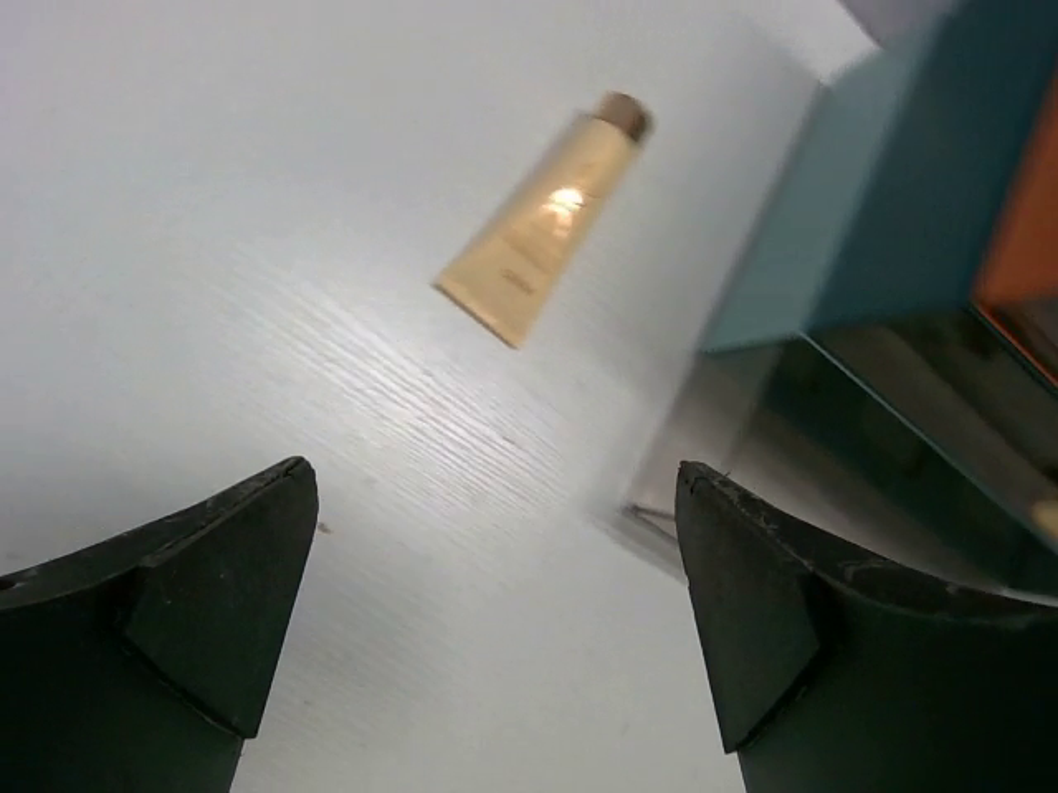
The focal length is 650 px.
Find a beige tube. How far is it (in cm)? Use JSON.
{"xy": [538, 223], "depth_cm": 33.9}
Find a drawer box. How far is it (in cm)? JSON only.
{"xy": [926, 199], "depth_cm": 29.5}
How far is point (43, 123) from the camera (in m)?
0.270
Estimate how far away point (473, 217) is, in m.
0.340
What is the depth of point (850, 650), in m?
0.071
